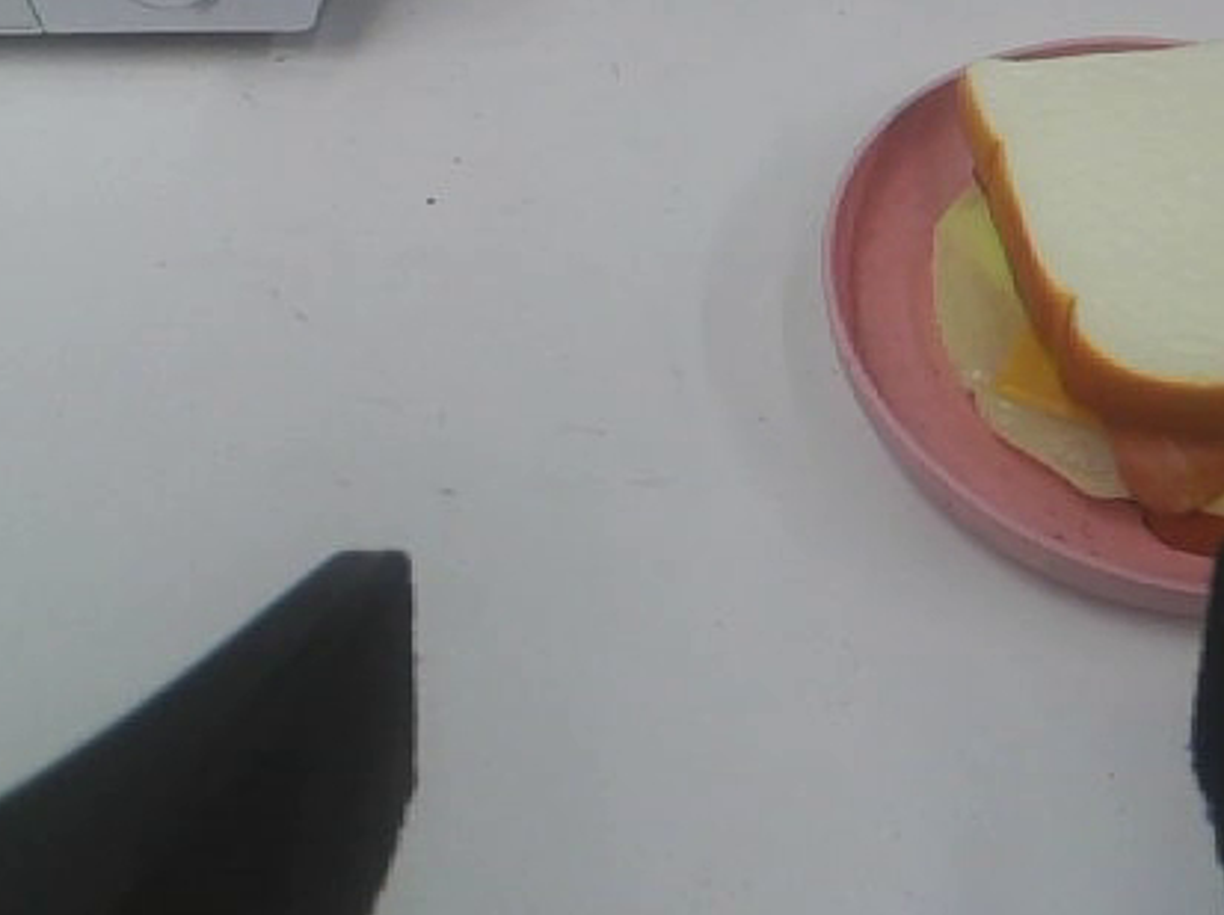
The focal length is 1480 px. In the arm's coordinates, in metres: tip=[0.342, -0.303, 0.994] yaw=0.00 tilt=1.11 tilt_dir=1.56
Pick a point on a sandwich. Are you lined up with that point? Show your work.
Sandwich: at (1192, 235)
Spot straight below the gripper: below the image
Offset right in the image ≈ 0.115 m
Offset up in the image ≈ 0.224 m
Image right, in the arm's axes = (cos(yaw), sin(yaw)) = (cos(0.00), sin(0.00)) = (1.000, 0.000)
Image up, in the arm's axes = (-sin(yaw), cos(yaw)) = (0.000, 1.000)
Move = offset right × image right + offset up × image up = 0.115 × (1.000, 0.000) + 0.224 × (0.000, 1.000) = (0.115, 0.224) m
New position = tip + move = (0.342, -0.303) + (0.115, 0.224) = (0.457, -0.079) m
Distance to move = √(0.115² + 0.224²) = 0.252 m
Lined up (within 0.02 m)? 0.252 ≥ 0.02, so no
